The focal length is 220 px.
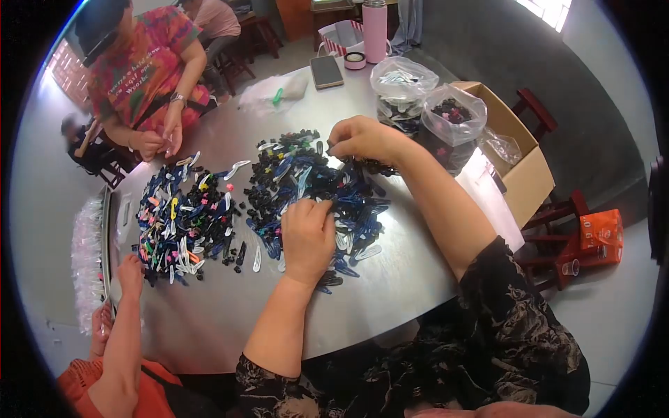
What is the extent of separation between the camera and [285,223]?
1.080 feet

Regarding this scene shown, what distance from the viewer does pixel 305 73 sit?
1.704ft

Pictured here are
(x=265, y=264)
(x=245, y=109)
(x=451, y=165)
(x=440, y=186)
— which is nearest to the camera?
(x=440, y=186)

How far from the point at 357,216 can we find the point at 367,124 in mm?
154

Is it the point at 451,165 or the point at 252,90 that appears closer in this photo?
the point at 451,165

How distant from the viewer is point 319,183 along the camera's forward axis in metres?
0.39

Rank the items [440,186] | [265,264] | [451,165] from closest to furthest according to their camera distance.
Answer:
[440,186] → [451,165] → [265,264]

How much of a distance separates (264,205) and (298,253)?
0.482 ft

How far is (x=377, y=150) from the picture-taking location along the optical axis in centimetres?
29.0

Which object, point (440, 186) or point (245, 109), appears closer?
point (440, 186)

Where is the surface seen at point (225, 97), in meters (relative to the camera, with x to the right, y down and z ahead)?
(-1.118, -1.111, 1.662)

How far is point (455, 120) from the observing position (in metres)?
0.28

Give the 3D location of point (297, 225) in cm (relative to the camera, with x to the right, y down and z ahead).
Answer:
(-6.0, 2.1, 30.6)

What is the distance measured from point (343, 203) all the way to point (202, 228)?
0.30 metres

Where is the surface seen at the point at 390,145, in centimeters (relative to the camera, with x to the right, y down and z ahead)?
(7.0, -9.1, 28.1)

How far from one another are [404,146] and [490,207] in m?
0.23

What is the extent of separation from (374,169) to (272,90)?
0.35 meters

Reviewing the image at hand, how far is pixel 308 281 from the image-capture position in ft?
0.96

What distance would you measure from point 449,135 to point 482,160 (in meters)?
0.21

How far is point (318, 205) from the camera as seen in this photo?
0.33 metres

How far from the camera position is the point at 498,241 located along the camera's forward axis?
258mm

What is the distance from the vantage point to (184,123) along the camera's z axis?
50.3cm
